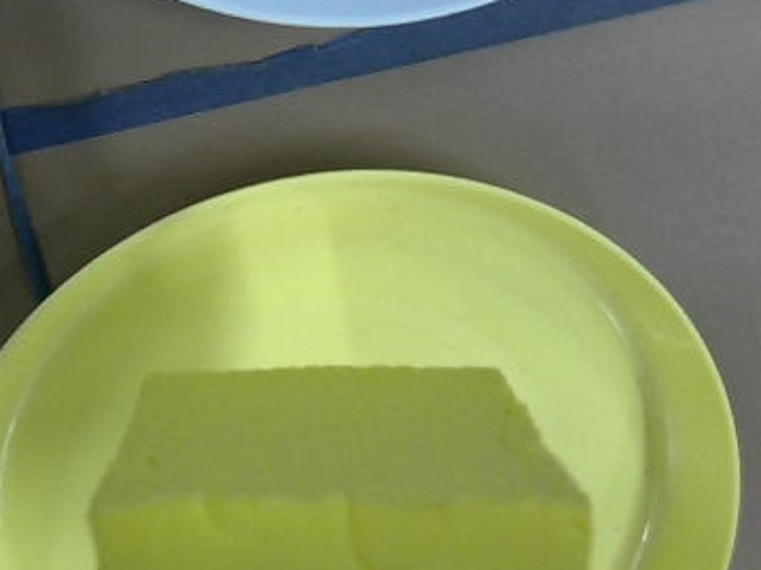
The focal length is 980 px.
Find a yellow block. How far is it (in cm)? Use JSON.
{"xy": [331, 543], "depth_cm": 11.6}
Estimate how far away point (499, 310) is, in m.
0.27
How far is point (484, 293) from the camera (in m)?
0.27
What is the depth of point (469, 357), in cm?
27.1
